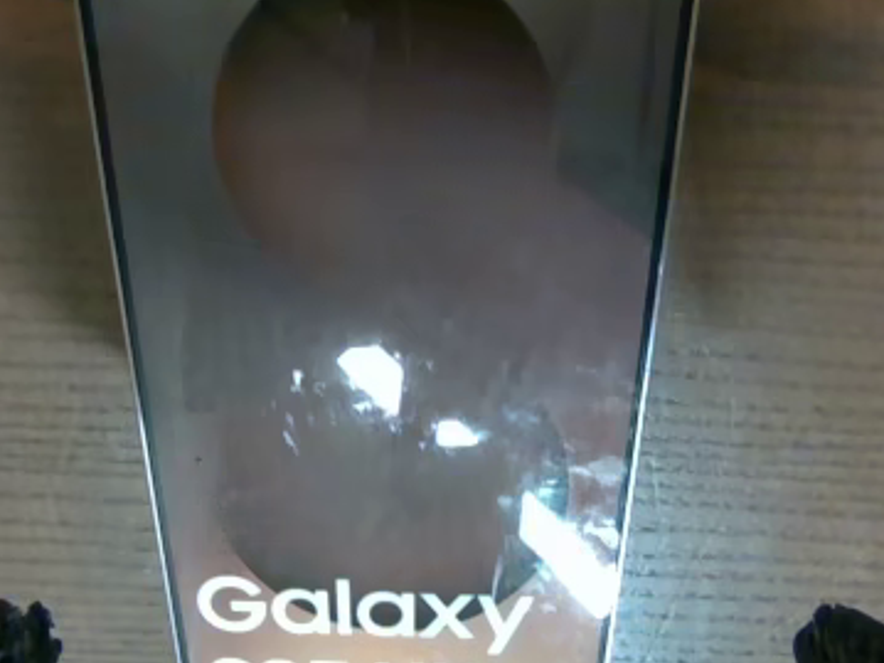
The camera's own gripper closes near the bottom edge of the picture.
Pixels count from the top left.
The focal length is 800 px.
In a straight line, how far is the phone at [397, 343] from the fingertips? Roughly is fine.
Looks like 4 centimetres.

